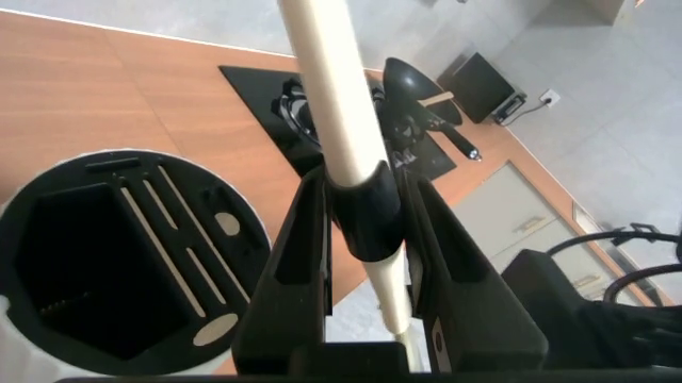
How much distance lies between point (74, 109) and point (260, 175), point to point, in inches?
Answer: 11.0
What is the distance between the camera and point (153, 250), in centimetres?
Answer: 19.0
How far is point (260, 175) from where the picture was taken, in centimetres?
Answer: 61.9
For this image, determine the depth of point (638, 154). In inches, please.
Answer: 63.5
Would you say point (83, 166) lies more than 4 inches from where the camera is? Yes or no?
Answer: Yes.
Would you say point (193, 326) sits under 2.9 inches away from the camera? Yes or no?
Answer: No.
